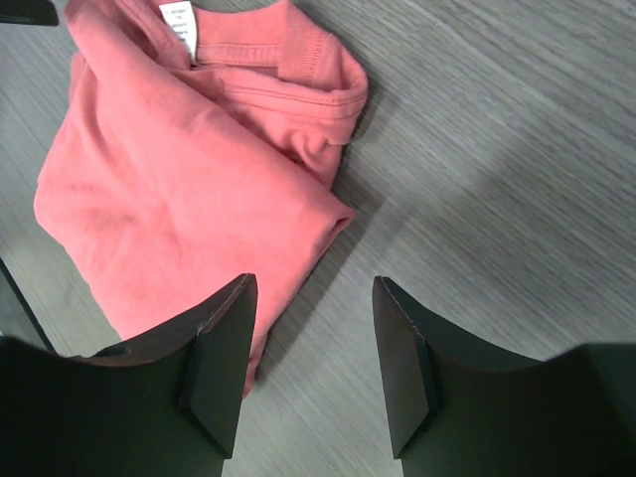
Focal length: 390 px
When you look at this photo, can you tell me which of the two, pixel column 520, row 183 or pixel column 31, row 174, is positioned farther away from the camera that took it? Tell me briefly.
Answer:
Pixel column 31, row 174, I'd say.
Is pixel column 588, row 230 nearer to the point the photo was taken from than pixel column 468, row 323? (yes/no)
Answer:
Yes
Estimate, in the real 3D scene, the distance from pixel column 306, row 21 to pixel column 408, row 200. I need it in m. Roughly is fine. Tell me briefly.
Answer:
Best guess: 0.09 metres.
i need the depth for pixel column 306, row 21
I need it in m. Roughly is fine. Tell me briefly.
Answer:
I'd estimate 0.18 metres.
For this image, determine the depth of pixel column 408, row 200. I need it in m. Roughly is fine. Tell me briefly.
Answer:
0.18 metres, roughly.
